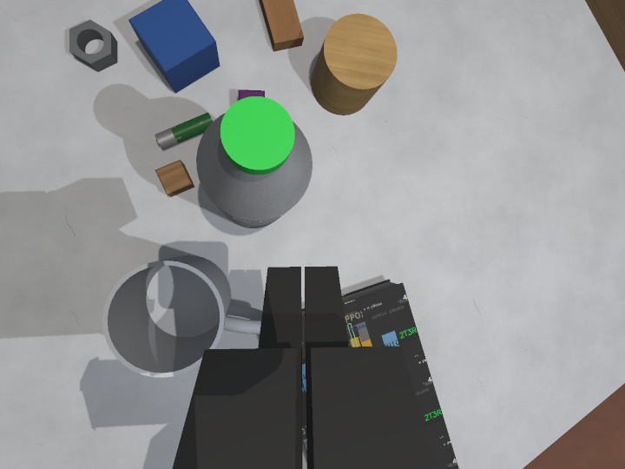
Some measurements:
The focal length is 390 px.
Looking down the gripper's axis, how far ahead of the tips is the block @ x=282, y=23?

301 mm

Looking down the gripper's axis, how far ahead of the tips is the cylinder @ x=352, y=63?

235 mm

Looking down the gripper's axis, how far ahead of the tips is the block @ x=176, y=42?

244 mm

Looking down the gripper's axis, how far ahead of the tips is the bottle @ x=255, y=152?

54 mm

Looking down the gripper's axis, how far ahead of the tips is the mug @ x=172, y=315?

162 mm

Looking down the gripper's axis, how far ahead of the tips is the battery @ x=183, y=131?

240 mm

